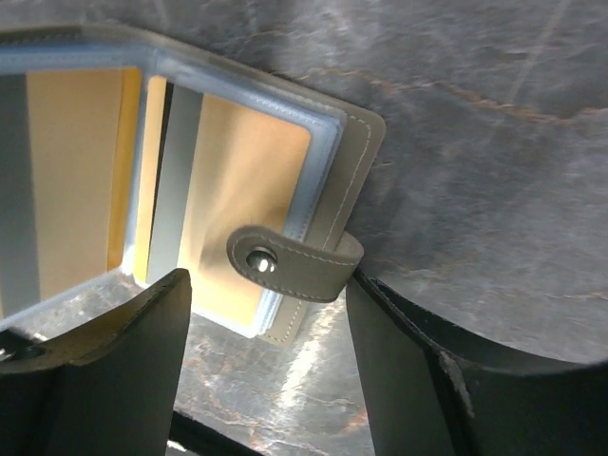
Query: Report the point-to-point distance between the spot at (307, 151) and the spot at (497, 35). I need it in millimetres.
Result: 58 mm
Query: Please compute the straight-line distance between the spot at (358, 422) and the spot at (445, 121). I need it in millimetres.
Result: 142 mm
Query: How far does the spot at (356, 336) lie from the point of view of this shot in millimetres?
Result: 137 mm
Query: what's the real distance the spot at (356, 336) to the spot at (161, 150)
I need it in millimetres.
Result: 91 mm
